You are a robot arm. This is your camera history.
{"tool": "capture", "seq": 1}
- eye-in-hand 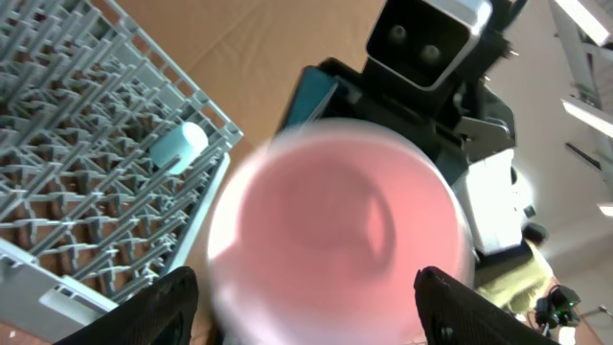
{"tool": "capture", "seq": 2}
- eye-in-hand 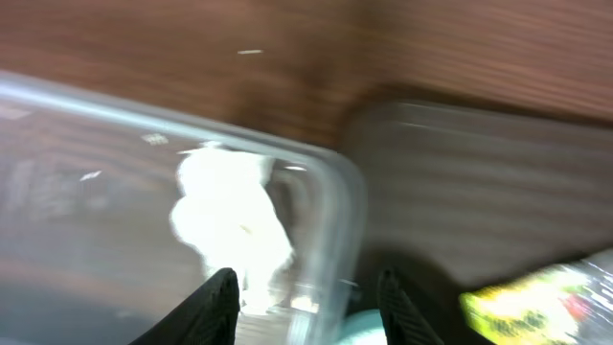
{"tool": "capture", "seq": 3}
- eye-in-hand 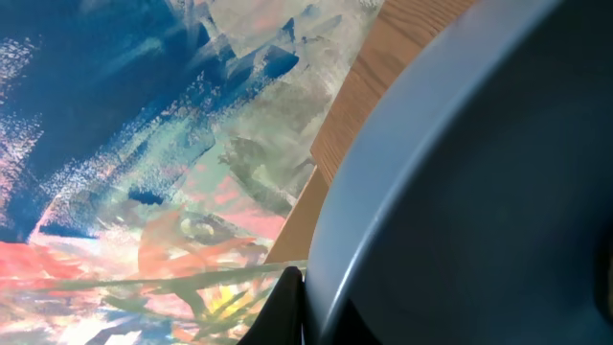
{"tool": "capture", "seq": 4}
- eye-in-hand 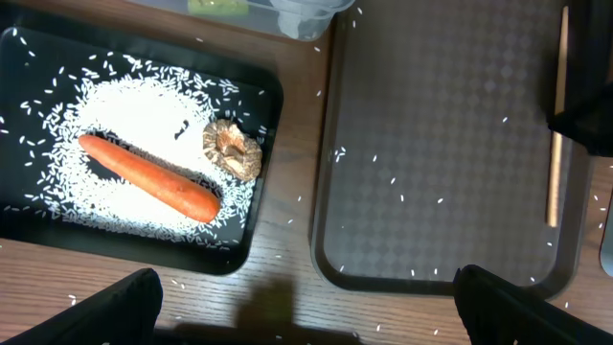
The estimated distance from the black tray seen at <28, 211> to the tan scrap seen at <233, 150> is 8 inches.
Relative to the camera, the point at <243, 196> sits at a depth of 12 inches.
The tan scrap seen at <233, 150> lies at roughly 11 inches from the camera.
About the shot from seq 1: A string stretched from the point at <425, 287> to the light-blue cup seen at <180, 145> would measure 21 inches.
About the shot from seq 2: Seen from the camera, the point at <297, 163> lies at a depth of 8 inches.
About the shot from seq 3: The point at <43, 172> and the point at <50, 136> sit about 3 inches from each other.
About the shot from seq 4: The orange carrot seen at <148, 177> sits 11 inches from the camera.
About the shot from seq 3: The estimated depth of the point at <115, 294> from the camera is 30 inches.
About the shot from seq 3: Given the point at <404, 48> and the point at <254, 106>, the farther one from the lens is the point at <254, 106>.
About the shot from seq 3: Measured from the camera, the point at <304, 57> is 19 inches away.
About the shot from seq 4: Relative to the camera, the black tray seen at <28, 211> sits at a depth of 11 inches.
